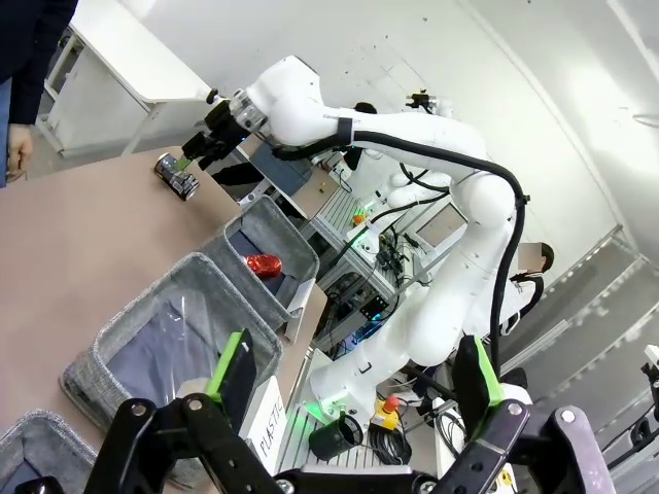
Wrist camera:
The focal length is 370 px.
Looking at this photo, what's the depth of the point at 503,35?
Options: 2.5 m | 4.0 m

2.5 m

Estimate the real-world distance between the point at 336,193 and the point at 612,397.
Options: 5.2 m | 2.8 m | 1.5 m

2.8 m

So how far away from us is the point at 612,397 in this picture?
Options: 3.8 m | 2.3 m

2.3 m

how far away is the point at 588,356 from the camera in this shot
Options: 0.8 m | 1.2 m | 1.8 m | 2.7 m

2.7 m

